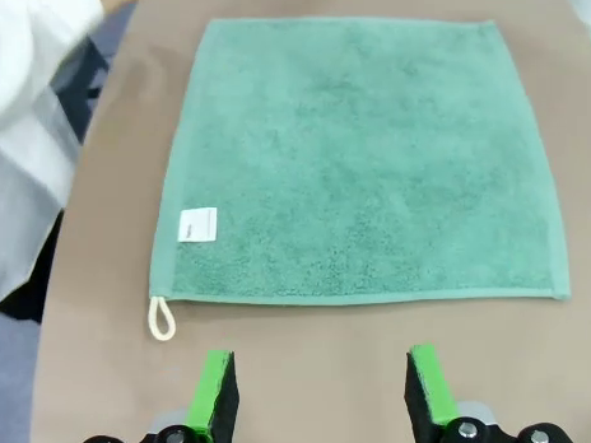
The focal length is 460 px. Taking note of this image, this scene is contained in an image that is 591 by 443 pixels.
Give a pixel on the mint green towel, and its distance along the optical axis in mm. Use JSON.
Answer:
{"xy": [361, 162], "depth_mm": 399}

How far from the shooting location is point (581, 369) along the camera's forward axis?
301mm

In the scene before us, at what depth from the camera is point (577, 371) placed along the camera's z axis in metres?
0.300

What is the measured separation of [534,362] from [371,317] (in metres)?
0.133

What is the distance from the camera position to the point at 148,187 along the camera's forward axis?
15.74 inches

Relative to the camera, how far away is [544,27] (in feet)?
1.623

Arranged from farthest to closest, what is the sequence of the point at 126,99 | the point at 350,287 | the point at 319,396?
the point at 126,99 > the point at 350,287 > the point at 319,396

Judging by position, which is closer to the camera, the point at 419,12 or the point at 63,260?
the point at 63,260

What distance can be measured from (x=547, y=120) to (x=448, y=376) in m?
0.285

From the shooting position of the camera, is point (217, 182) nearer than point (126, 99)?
Yes

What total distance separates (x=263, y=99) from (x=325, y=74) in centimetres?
7.0

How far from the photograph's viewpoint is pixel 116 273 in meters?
0.362

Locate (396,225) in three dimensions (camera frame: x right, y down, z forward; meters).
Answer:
(0.082, 0.003, 0.368)

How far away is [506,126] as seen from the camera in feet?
1.362

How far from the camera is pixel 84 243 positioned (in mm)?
377

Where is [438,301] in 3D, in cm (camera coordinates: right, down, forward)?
(10.9, 6.0, 33.6)

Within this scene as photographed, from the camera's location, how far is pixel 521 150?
400 millimetres

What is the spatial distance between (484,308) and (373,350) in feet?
0.307
